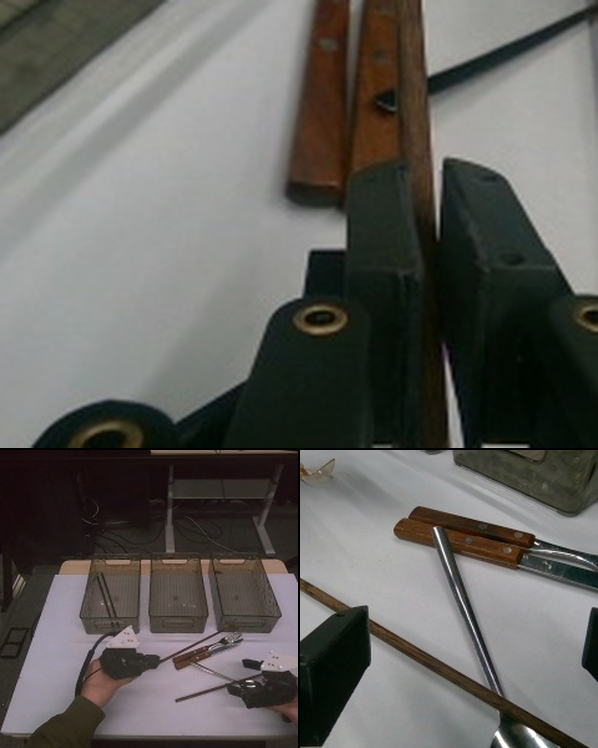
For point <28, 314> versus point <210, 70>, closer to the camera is point <28, 314>.
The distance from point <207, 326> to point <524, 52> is one hundred fifty-eight millimetres.
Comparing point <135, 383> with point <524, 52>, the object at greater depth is point <524, 52>.
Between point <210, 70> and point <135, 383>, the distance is one hundred eight millimetres.
